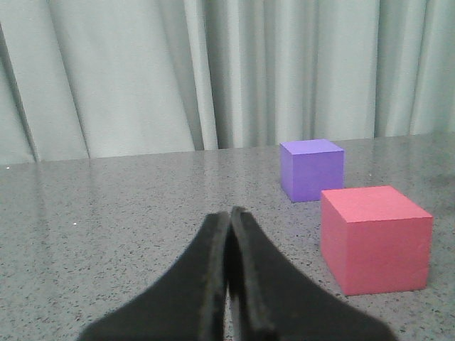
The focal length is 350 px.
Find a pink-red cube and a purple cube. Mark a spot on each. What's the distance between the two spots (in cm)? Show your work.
Pink-red cube: pixel (377, 232), depth ~ 24.2 cm
Purple cube: pixel (311, 163), depth ~ 40.3 cm
Difference across the image ~ 4.4 cm
Depth difference = 40.3 - 24.2 = 16.1 cm
Total distance = sqrt(difference across the image**2 + depth difference**2) = sqrt(4.4**2 + 16.1**2) = 16.7 cm
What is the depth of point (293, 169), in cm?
40.4
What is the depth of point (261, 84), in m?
0.67
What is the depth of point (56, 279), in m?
0.30
